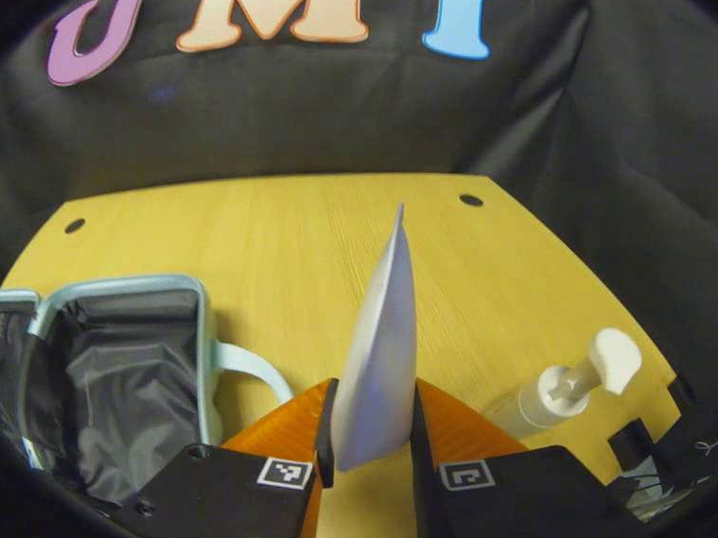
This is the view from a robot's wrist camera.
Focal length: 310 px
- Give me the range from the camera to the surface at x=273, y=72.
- Maybe 42.2 cm.
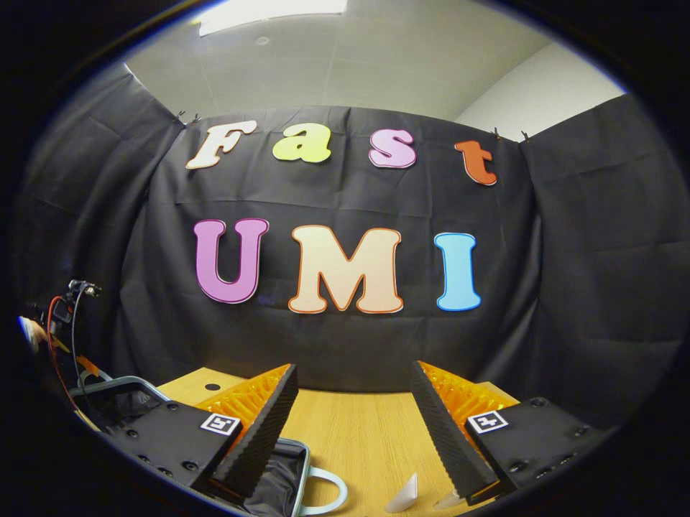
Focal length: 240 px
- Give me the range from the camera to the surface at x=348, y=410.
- Maybe 57.3 cm.
